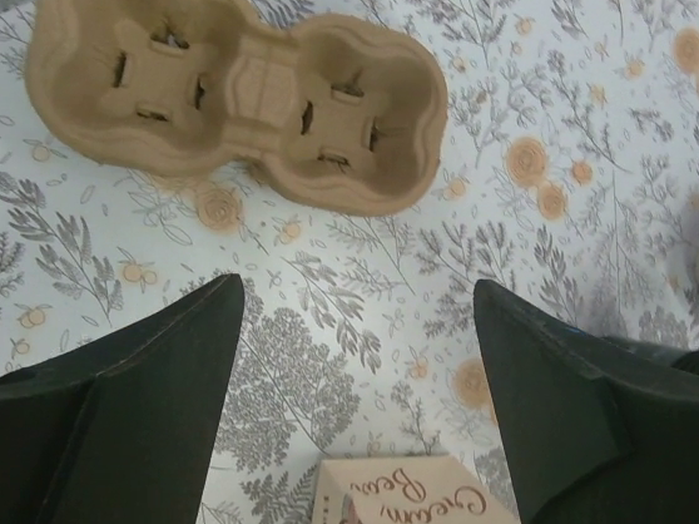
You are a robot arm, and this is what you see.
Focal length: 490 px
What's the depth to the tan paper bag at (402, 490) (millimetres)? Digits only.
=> 317
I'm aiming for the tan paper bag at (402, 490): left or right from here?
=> right
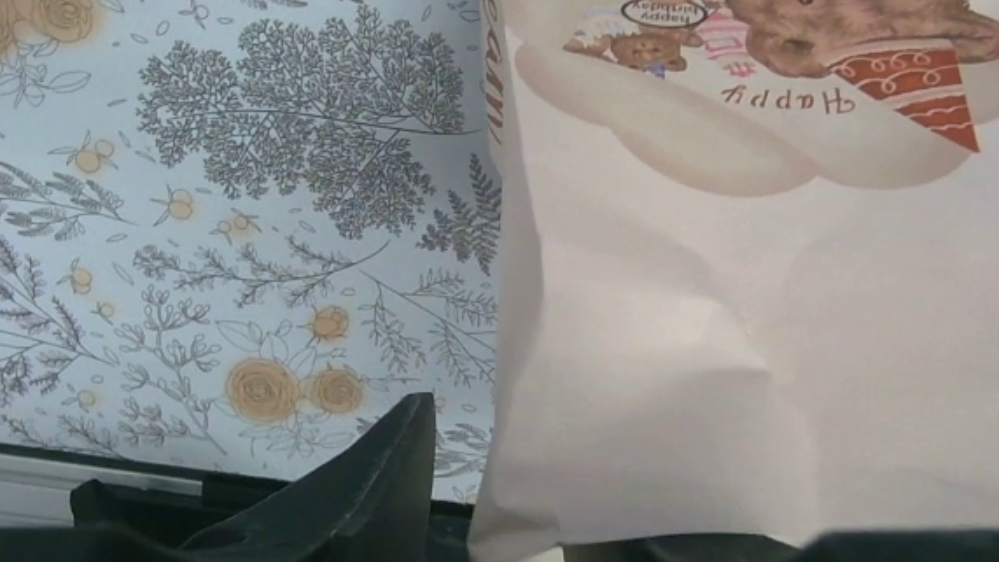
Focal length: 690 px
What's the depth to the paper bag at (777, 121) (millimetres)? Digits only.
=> 155
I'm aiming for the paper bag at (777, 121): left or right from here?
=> right
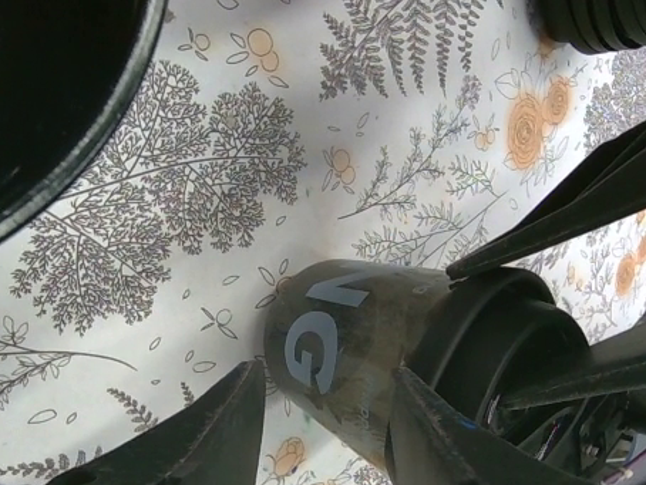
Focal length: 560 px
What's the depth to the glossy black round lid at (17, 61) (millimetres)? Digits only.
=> 150
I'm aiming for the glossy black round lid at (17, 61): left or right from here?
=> left
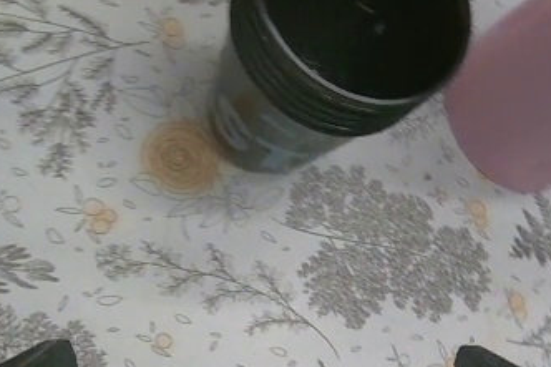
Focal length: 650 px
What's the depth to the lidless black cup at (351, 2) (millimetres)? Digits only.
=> 293
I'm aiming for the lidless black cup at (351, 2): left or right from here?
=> right
